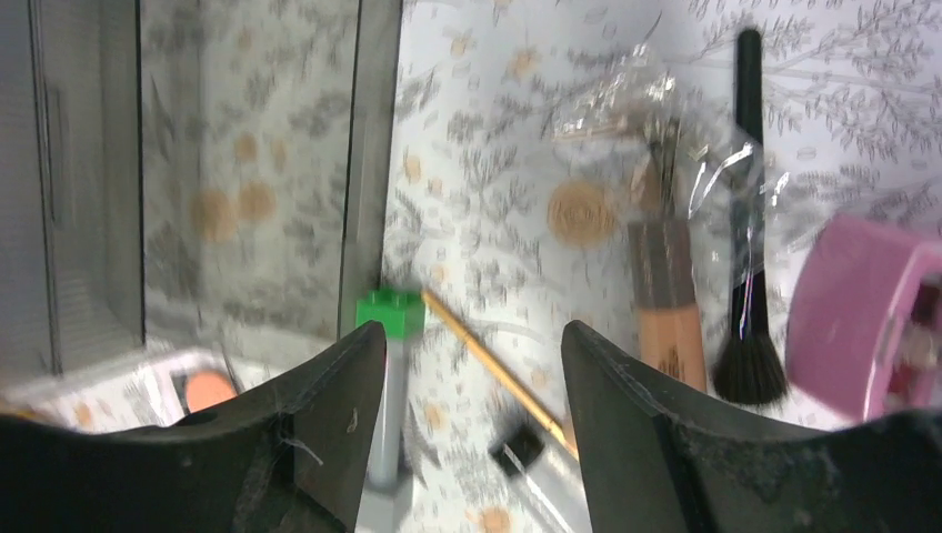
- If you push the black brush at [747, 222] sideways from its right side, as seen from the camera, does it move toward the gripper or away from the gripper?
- Toward the gripper.
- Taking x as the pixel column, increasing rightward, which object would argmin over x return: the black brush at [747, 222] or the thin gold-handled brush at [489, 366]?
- The thin gold-handled brush.
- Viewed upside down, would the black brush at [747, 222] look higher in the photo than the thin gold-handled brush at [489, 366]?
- No.
